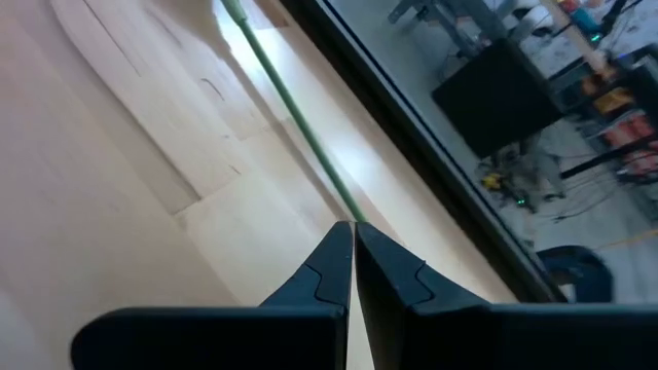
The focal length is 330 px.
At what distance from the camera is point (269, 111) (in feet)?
0.53

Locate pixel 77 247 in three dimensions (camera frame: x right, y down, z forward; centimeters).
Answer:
(-7.0, 1.9, 9.3)

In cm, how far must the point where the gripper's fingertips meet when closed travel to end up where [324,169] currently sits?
6.2

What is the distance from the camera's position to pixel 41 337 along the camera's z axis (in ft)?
0.26

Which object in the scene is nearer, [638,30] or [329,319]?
[329,319]

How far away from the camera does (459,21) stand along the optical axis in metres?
2.45

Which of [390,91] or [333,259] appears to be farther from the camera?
[390,91]

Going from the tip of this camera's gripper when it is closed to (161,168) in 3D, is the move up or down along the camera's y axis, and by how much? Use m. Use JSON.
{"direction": "up", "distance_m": 0.023}

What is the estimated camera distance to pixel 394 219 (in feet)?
0.58

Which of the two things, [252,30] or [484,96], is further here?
[484,96]

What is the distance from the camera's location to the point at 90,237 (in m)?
0.10

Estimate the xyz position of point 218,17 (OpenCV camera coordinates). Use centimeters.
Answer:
(-5.6, -8.5, 17.2)

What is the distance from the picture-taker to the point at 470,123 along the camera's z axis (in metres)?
2.22

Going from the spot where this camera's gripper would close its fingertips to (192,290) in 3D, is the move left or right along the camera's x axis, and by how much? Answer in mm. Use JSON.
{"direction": "left", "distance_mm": 53}

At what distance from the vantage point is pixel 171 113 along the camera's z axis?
0.13 metres

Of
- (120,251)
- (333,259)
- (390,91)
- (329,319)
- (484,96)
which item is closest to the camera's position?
(329,319)

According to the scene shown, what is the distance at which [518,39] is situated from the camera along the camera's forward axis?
7.524 ft

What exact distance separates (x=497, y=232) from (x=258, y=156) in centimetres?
15.0

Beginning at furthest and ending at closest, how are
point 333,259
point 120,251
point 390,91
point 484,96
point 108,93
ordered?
point 484,96 → point 390,91 → point 108,93 → point 120,251 → point 333,259

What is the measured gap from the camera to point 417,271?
0.07 m

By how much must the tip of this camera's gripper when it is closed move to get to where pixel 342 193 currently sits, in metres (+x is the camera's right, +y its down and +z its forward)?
(-0.003, -0.013, 0.053)

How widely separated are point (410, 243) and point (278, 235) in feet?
0.26

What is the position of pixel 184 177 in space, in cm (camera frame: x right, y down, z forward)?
(-5.2, -0.2, 12.1)

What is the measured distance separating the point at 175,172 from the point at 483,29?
253.0 cm

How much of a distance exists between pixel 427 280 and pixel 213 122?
4.28 inches

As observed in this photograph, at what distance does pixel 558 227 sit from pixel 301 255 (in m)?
2.92

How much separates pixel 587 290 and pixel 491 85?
2134 mm
